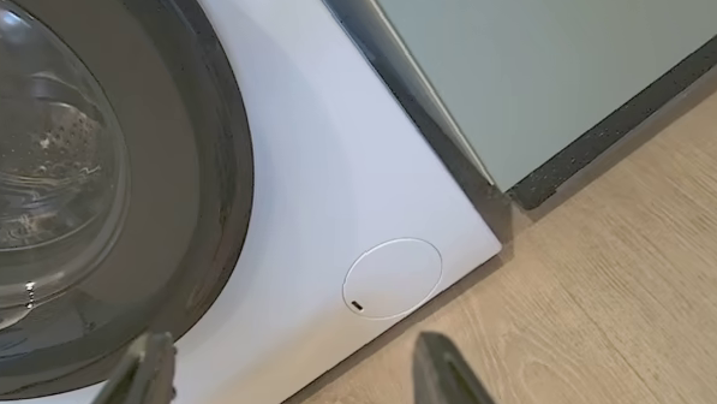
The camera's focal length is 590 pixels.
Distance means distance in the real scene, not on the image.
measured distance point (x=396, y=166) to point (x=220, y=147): 179 mm
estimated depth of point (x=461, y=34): 533 mm
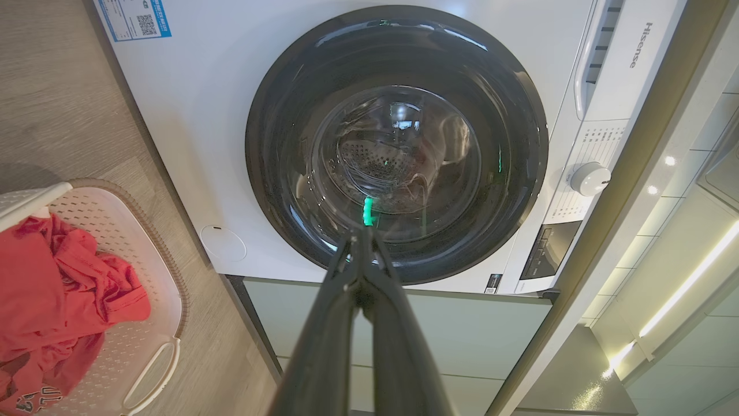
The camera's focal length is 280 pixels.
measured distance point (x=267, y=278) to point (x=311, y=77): 510 mm
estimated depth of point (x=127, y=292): 415 mm
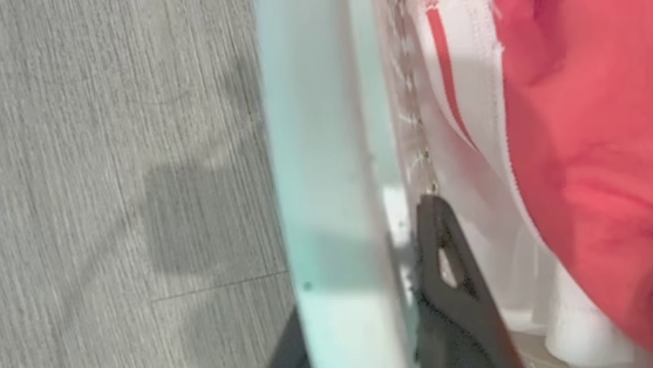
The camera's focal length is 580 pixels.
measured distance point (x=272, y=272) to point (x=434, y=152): 109 mm
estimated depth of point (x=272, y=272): 250 mm
